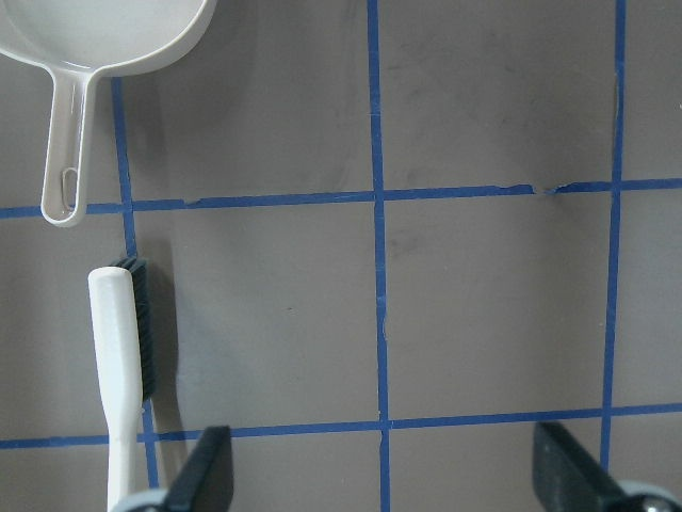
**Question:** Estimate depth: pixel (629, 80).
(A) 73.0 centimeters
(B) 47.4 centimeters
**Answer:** B

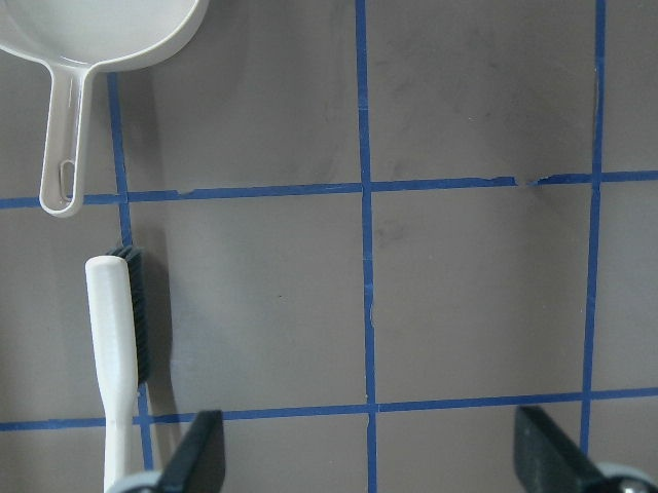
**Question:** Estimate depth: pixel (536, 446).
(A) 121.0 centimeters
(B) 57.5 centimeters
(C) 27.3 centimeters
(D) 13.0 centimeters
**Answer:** D

